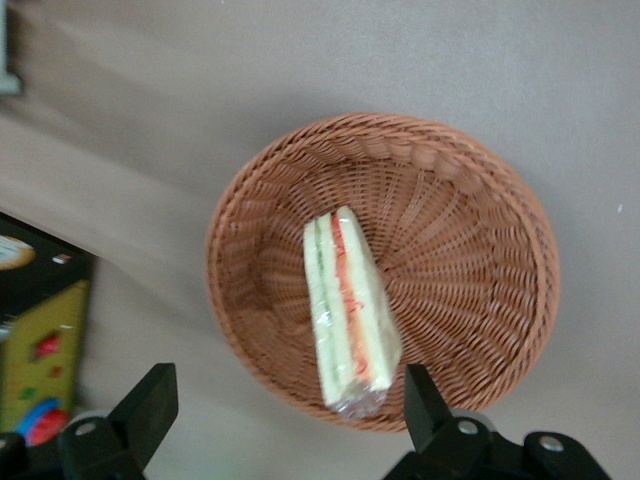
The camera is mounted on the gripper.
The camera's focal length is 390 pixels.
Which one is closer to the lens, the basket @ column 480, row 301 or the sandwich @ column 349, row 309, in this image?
The sandwich
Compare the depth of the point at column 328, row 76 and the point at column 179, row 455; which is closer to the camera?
The point at column 328, row 76
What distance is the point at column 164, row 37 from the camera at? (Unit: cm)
33.7 cm
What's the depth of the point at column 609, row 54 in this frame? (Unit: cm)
28.0 cm
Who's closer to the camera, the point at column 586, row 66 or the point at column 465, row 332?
The point at column 586, row 66
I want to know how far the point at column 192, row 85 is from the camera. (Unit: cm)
34.6 cm
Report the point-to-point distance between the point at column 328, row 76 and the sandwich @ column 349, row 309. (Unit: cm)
19.1 cm
